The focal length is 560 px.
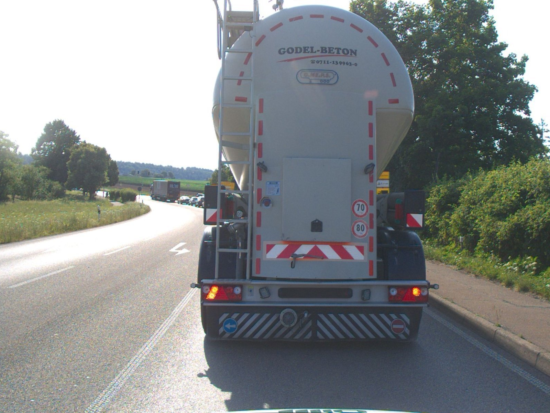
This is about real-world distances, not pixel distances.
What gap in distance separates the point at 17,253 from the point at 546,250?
43.6 ft

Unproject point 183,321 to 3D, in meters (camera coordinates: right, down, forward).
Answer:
(-1.19, 1.41, 7.22)

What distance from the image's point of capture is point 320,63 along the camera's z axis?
241 inches

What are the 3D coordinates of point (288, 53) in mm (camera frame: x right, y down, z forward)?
(147, -1627, 6173)

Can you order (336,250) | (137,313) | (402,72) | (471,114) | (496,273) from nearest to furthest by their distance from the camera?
1. (336,250)
2. (402,72)
3. (137,313)
4. (496,273)
5. (471,114)

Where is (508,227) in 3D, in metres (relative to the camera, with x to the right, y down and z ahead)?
(4.93, 0.43, 11.54)

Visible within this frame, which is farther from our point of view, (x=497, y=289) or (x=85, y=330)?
(x=497, y=289)

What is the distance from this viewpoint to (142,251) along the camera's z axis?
17007 mm

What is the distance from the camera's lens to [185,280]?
1105 cm

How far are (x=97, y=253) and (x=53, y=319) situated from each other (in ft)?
30.1

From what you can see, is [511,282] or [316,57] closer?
[316,57]

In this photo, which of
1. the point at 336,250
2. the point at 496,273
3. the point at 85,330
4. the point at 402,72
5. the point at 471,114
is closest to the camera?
the point at 336,250

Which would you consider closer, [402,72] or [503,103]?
[402,72]

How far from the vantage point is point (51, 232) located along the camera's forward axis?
2416 cm

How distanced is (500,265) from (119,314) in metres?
7.51

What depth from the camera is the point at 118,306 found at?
824 cm

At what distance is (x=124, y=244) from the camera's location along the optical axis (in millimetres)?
19662

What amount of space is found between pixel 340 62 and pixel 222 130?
5.17 ft

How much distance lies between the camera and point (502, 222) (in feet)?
40.5

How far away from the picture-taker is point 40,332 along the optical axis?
6.55 m

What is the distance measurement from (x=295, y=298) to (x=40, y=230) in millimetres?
20234

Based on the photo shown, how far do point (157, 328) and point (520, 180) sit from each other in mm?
9681

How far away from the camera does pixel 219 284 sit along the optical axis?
5900mm
